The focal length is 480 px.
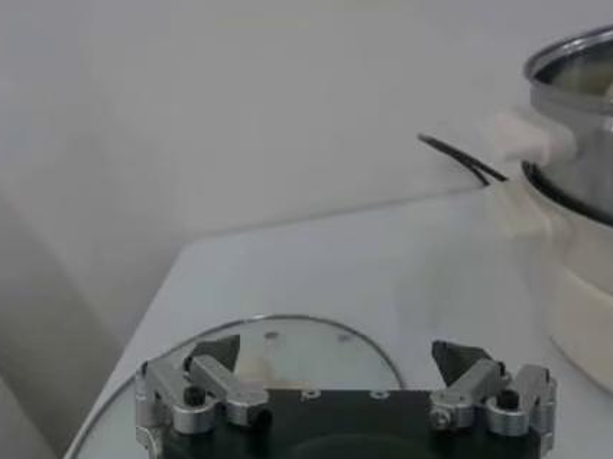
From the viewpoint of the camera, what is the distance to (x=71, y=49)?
623 millimetres

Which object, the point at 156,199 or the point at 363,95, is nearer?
the point at 363,95

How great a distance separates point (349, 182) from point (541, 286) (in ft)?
1.181

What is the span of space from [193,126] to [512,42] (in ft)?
1.430

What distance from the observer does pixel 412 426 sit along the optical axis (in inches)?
5.74

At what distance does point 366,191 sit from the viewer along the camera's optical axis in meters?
0.702

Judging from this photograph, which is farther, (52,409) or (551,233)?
(52,409)

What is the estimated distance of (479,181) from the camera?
0.689 m

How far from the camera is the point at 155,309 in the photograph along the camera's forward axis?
1.948 feet

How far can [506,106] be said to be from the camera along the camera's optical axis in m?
0.638

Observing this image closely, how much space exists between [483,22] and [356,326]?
1.353 ft

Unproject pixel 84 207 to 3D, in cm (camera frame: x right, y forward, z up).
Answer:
(-33.7, 72.3, 3.4)

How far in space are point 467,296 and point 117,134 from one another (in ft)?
1.679

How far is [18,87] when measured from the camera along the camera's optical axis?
64.6 cm

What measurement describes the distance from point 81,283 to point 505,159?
70.8 cm

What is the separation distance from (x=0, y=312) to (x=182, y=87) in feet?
1.709

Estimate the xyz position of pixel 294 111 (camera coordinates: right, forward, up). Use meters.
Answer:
(-0.017, 0.652, 0.161)

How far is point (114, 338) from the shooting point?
836 mm

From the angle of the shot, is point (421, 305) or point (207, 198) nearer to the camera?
point (421, 305)

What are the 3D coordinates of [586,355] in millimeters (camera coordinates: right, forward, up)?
(204, 342, -92)

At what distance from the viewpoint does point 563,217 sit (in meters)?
0.308

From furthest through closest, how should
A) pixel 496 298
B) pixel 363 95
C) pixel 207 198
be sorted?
pixel 207 198, pixel 363 95, pixel 496 298

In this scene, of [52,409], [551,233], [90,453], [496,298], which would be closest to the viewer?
[551,233]
